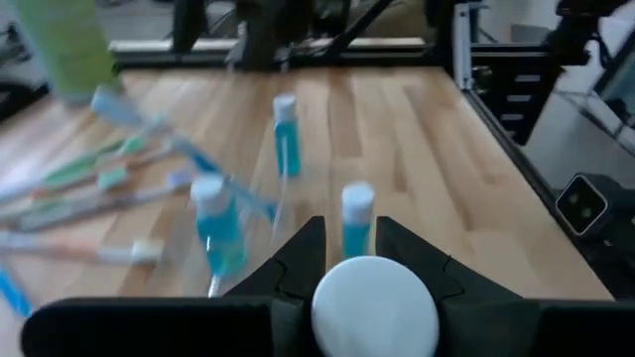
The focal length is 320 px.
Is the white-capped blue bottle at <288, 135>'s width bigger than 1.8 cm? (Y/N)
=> Y.
